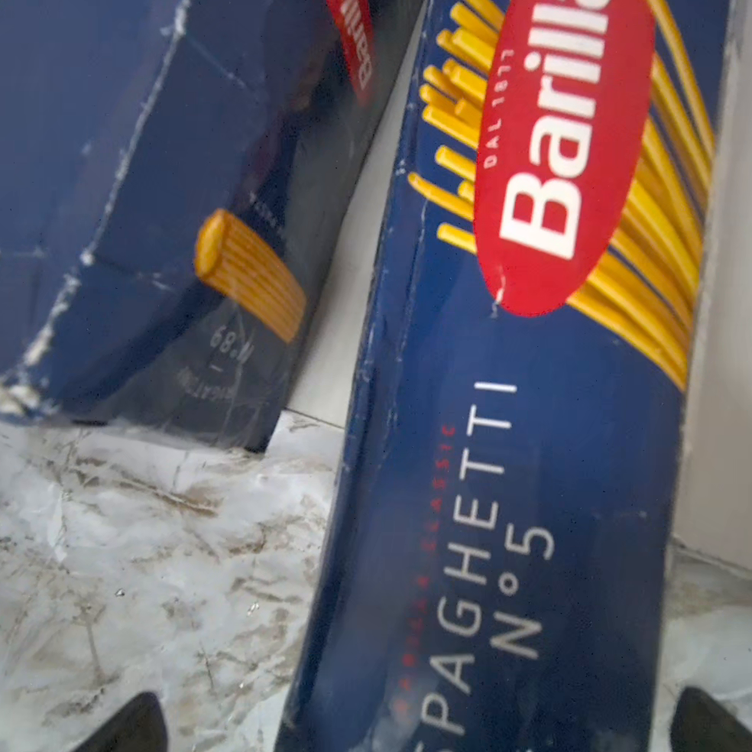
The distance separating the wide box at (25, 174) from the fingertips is 4.6 inches.
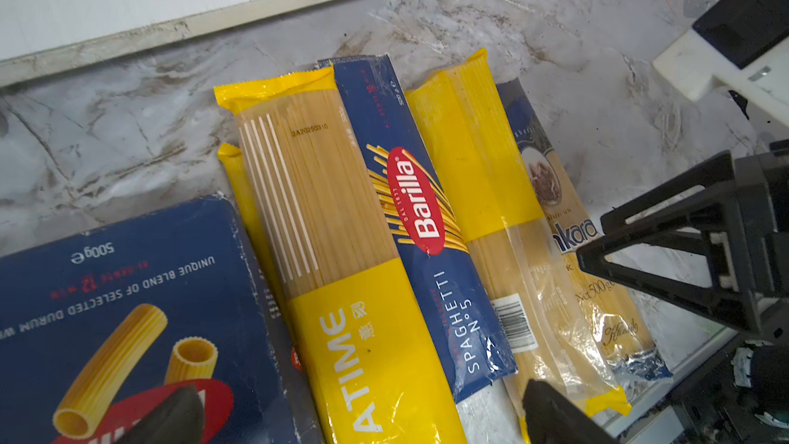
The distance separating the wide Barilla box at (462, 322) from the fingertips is 6.1 inches.
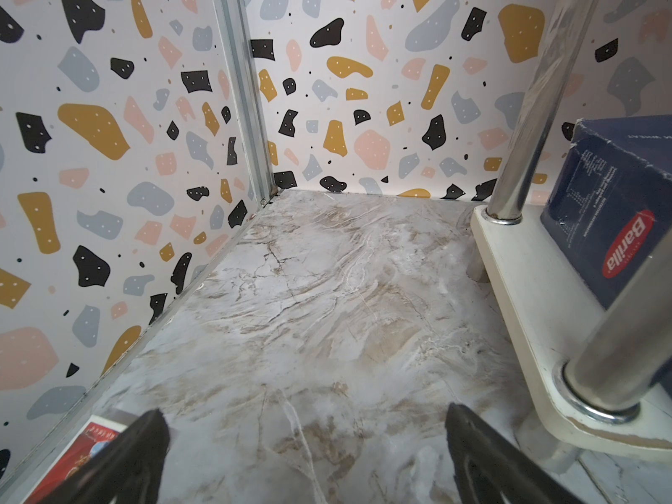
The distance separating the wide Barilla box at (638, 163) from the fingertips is 8.2 inches.
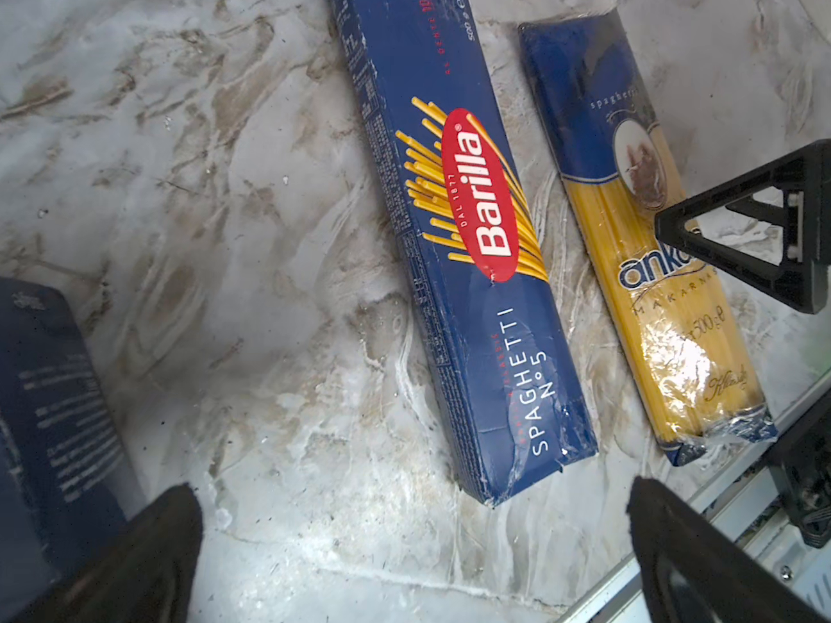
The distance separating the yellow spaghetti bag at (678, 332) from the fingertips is 9.3 inches.
